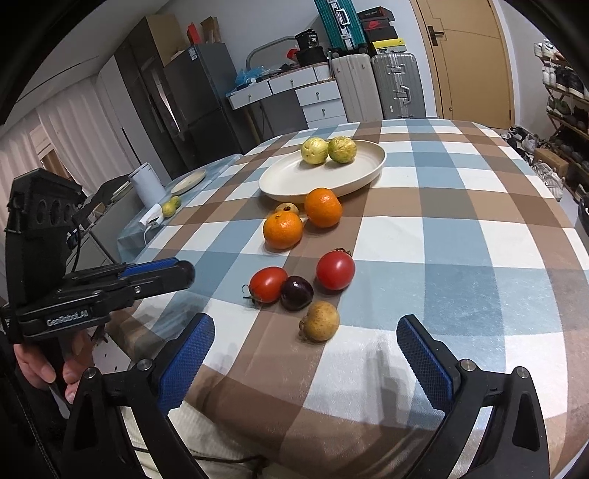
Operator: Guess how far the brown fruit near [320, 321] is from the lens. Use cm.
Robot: The camera is 14.3 centimetres from the brown fruit near [320, 321].
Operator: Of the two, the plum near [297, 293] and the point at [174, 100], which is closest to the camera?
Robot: It's the plum near [297, 293].
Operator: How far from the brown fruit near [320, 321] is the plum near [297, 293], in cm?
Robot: It comes to 3.6 centimetres.
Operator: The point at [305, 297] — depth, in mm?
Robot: It's about 172 millimetres away.
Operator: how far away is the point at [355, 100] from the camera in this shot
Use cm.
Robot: I'd say 147.4 centimetres.
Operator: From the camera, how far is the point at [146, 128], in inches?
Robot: Depth: 82.4 inches.
